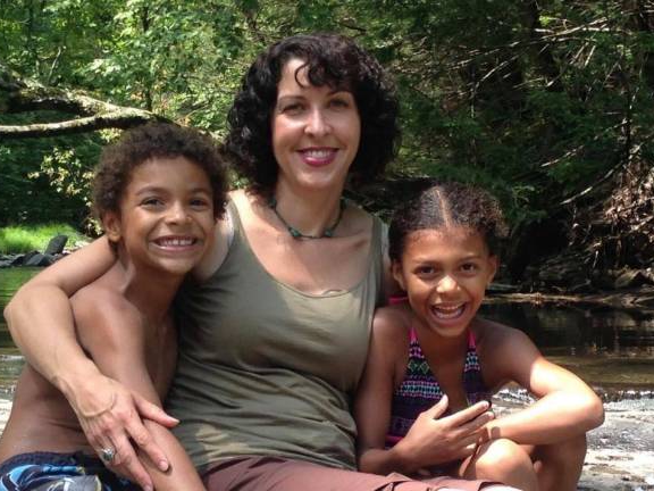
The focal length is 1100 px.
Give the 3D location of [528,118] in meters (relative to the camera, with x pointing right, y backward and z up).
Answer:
(2.03, -11.02, 1.27)

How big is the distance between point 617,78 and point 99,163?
781 centimetres

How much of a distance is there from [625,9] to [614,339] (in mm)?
2895

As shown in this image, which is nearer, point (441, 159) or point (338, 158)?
point (338, 158)

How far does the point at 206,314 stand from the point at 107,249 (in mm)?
270

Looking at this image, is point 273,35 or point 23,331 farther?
point 273,35

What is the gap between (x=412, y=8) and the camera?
950cm

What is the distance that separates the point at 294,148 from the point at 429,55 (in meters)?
8.21

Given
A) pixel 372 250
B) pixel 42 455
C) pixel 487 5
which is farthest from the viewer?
pixel 487 5

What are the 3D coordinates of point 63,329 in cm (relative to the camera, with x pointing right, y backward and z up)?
(-55, -229, -17)

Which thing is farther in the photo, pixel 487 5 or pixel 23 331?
pixel 487 5

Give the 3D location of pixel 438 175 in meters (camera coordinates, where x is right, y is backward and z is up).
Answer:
(0.94, -9.19, 0.59)

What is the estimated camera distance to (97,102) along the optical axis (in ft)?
35.0

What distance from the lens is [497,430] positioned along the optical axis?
2.45m

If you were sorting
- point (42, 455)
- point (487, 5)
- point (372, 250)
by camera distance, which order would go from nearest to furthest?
point (42, 455) < point (372, 250) < point (487, 5)

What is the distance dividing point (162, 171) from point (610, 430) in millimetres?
3526

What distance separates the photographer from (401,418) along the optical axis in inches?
104

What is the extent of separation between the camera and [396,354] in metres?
2.61

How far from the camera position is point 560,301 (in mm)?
12604

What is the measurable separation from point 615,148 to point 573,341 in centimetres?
170

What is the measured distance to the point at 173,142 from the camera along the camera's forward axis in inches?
97.1

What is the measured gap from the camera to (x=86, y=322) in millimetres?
2339

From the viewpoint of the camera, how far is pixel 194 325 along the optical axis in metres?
2.53
